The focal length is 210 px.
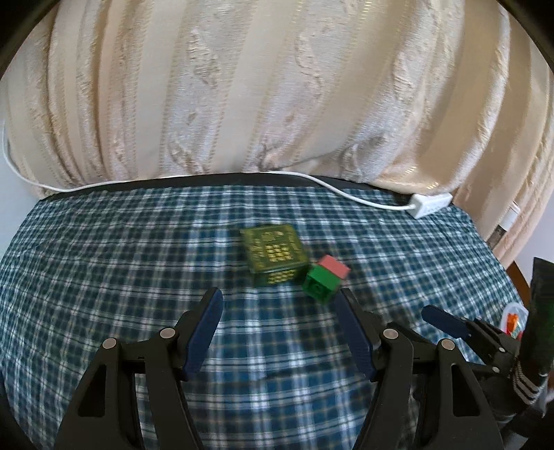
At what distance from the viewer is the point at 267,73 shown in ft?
0.88

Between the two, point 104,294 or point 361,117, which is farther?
point 361,117

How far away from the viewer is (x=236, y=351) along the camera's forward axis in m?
0.18

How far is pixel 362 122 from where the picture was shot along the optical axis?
284 mm

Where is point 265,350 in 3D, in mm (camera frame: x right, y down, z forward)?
(-11, 110, 182)

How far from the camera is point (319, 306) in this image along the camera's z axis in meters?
0.23

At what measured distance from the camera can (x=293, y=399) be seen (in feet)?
0.49

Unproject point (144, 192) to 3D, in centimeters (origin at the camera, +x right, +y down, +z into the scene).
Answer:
(-25.2, -7.9, 34.1)

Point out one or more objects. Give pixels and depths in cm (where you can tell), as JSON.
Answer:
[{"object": "cream patterned curtain", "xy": [277, 86], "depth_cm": 28.6}, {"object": "packet", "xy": [514, 320]}, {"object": "green brick", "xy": [320, 283], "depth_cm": 21.2}, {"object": "blue plaid cloth", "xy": [103, 263], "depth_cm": 22.1}, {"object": "pink brick", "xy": [334, 267], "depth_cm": 22.9}]

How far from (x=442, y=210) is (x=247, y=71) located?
20.56 inches

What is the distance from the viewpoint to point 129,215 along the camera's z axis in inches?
11.55

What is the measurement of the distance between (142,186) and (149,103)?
168mm

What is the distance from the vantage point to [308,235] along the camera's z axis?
0.31m

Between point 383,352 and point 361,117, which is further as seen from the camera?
point 361,117

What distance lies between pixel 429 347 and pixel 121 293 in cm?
28.6

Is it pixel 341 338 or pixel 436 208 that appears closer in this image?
pixel 341 338

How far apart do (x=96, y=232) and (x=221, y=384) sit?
0.30 metres

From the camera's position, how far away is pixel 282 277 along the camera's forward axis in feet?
0.76
